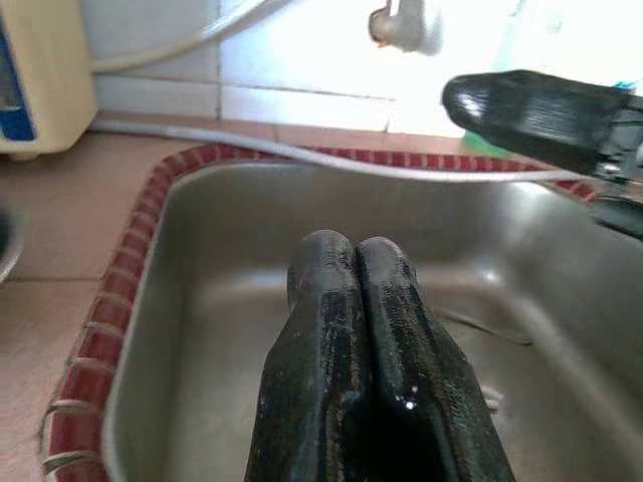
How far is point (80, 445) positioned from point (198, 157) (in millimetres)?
264

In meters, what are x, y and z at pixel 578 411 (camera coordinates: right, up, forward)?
(0.234, -0.157, 0.365)

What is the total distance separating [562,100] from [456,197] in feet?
0.954

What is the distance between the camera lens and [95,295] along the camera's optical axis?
7.83 inches

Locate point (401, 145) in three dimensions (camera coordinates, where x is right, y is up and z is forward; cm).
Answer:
(8.8, 10.8, 45.5)

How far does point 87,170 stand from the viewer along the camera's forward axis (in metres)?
0.300

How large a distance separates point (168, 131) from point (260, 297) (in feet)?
0.610

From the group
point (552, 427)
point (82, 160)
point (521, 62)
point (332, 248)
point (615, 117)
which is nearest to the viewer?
point (332, 248)

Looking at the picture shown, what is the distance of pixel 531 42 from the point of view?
0.396 meters

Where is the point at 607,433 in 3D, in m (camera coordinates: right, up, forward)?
(0.250, -0.170, 0.350)

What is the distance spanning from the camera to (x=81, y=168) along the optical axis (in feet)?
0.989

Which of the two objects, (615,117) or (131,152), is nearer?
(615,117)

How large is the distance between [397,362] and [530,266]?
45.7 centimetres

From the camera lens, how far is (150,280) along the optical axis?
0.237m

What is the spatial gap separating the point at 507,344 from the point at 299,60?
1.222ft

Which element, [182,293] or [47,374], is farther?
[182,293]

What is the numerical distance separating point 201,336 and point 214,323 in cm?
1.9

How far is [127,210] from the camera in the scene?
266 mm

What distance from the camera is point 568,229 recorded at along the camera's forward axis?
41.6cm

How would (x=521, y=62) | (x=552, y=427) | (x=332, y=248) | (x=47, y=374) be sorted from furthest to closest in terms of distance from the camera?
1. (x=521, y=62)
2. (x=552, y=427)
3. (x=47, y=374)
4. (x=332, y=248)

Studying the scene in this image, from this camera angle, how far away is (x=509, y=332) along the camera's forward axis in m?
0.437

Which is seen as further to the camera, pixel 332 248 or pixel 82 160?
pixel 82 160

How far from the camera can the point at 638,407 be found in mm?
351
